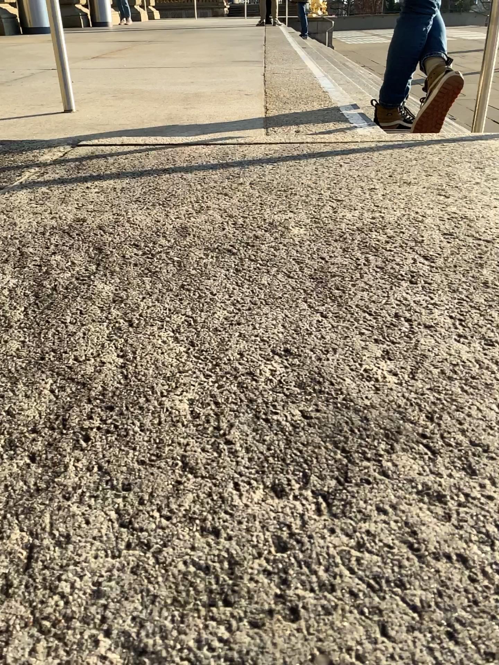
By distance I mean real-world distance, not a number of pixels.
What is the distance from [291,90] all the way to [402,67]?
0.66 m

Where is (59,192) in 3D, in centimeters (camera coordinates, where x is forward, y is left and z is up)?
(100, 34, 24)

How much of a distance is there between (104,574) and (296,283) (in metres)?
0.40

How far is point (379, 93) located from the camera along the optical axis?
2053 millimetres

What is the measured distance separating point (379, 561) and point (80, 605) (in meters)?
0.18

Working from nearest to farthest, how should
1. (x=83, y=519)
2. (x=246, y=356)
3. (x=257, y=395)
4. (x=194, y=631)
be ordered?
(x=194, y=631), (x=83, y=519), (x=257, y=395), (x=246, y=356)

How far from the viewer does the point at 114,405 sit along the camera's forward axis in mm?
468

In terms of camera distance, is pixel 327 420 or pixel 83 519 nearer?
pixel 83 519

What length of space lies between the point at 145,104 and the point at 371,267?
1.85 meters

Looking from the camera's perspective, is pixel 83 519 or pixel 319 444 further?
pixel 319 444

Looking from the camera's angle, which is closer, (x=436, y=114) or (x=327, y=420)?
(x=327, y=420)

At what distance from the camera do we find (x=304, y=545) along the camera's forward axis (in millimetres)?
349

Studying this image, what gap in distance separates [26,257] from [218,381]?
0.39 m

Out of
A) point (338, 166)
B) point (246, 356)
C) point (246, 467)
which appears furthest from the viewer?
point (338, 166)

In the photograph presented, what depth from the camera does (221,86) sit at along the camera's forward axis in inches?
105

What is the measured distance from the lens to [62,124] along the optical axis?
182 centimetres

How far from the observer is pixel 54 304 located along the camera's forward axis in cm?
62

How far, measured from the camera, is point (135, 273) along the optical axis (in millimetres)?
683

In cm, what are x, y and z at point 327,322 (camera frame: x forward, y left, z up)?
(57, -8, 0)

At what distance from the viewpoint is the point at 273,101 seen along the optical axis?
2264 mm

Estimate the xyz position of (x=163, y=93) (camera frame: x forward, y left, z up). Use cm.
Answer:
(249, 38, 105)

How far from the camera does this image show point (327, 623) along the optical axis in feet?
1.01

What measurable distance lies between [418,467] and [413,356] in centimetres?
14
